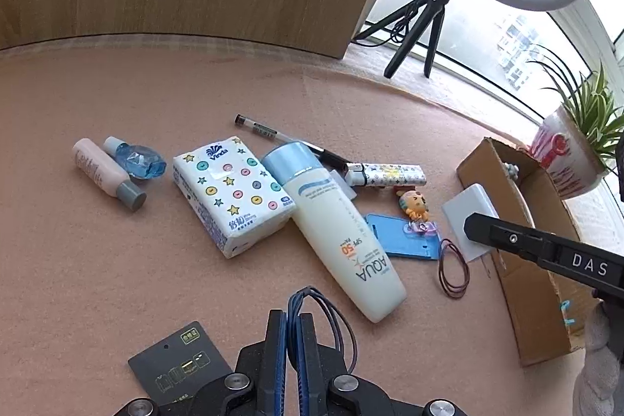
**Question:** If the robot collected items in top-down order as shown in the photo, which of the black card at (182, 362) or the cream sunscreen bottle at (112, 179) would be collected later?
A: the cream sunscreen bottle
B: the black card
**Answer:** B: the black card

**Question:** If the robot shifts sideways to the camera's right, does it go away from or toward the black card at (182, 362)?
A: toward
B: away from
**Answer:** B: away from

